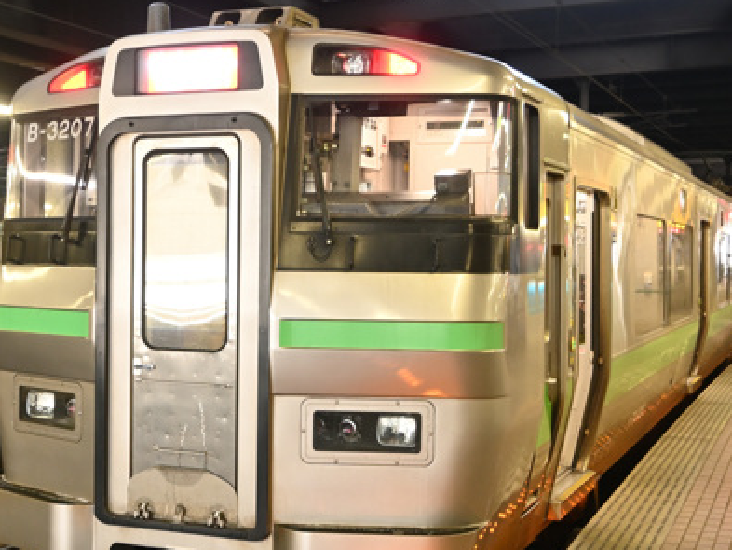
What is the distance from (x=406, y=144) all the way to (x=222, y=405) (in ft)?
4.49

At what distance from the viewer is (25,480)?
5459mm

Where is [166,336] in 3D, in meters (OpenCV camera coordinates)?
(-0.86, 0.26, 5.11)

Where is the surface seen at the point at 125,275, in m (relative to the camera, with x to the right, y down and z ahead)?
(-1.05, 0.00, 5.15)

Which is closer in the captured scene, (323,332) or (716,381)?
(323,332)

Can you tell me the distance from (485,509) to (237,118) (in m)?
1.95

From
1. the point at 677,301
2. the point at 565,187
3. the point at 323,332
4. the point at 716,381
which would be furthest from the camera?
the point at 716,381

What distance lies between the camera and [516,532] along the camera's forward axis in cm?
587

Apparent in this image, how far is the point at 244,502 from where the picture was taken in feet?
16.3

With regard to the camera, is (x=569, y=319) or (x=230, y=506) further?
(x=569, y=319)

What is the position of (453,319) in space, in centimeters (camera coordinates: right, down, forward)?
(34, 18, 488)

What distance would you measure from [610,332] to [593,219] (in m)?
0.77

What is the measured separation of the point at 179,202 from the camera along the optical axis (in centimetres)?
515

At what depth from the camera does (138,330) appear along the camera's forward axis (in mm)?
5134

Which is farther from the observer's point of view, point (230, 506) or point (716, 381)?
point (716, 381)

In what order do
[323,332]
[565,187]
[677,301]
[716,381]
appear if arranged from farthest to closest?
[716,381] > [677,301] > [565,187] > [323,332]

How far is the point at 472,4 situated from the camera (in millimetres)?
17468

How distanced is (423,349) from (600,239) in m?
3.19

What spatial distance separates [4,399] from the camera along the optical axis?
5.57 metres

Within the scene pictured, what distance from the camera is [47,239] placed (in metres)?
5.48

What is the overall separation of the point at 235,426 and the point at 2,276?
1498 millimetres

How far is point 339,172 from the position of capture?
5.18 metres

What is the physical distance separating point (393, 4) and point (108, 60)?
1317 centimetres
